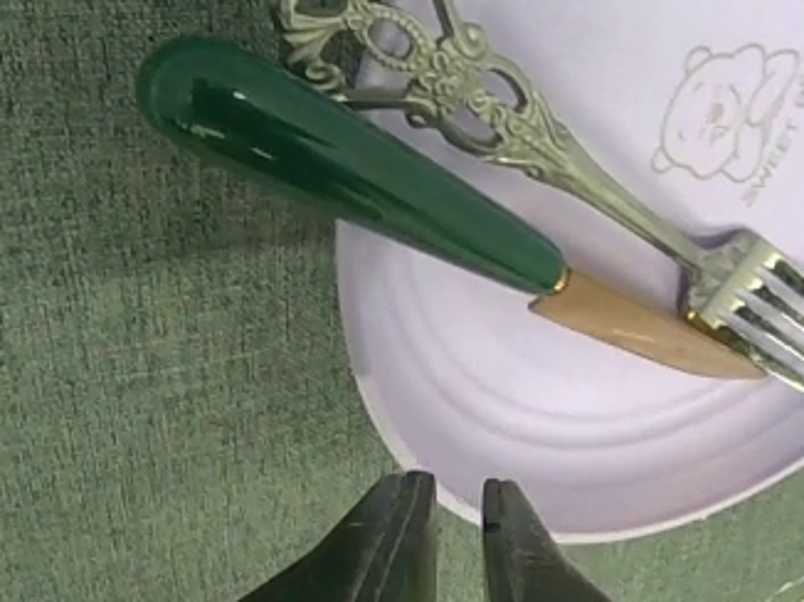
Query: Splitting the photo into two halves along a vertical line through the gripper, is the ornate silver fork @ (753,299) missing from the right or left part? Answer in JSON.
Result: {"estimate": "left"}
Query: To centre the ornate silver fork @ (753,299) in the photo, should the ornate silver fork @ (753,299) be slid right or left, as seen from the camera? Answer in JSON.
Result: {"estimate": "left"}
Query: Which way should I push the ornate metal handle @ (445,65) to get it closer to the green-handled utensil @ (220,102): right or left, from the camera's view? Answer in JSON.
Result: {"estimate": "left"}
